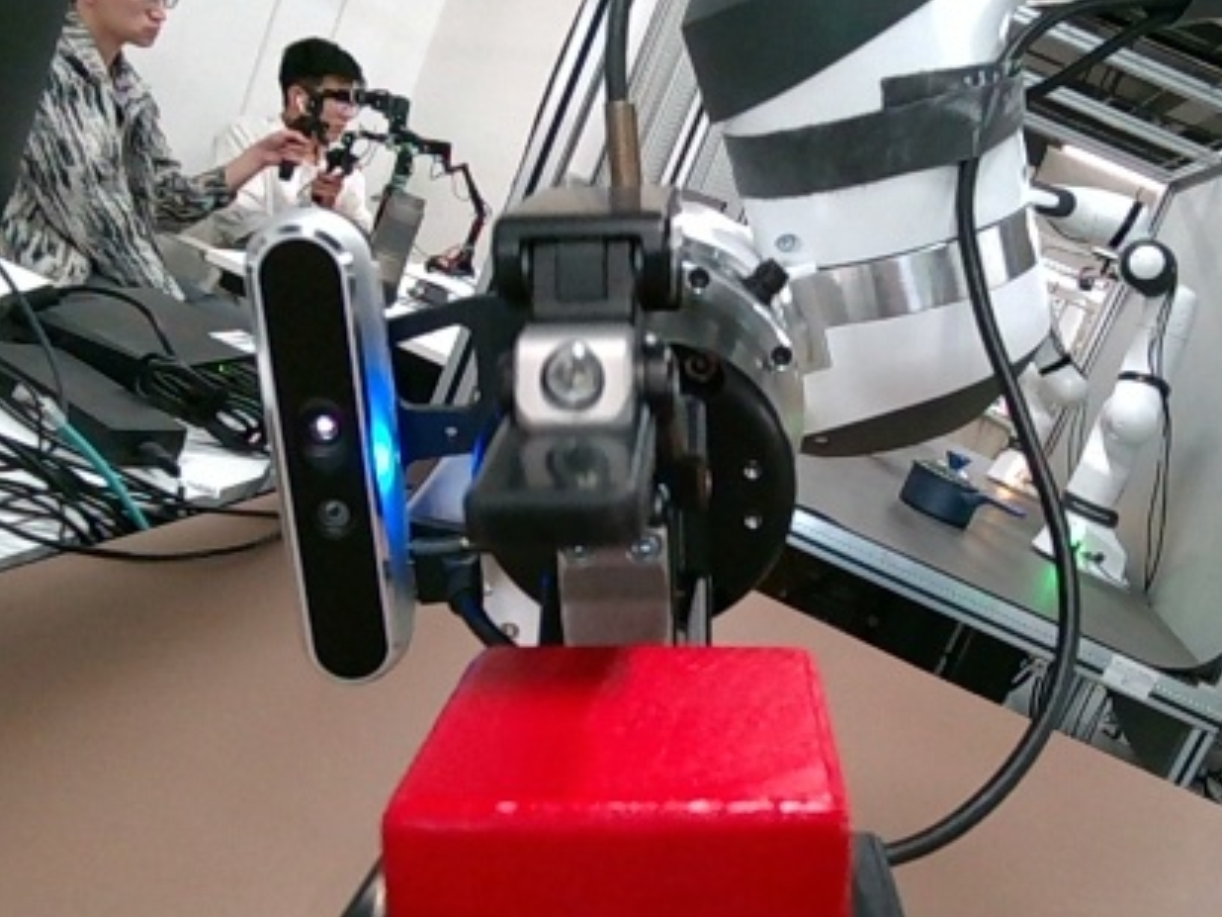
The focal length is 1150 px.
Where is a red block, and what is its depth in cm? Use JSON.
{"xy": [615, 832], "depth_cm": 11.2}
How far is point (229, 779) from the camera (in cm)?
60.8
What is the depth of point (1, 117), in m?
1.006
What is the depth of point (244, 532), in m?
0.932
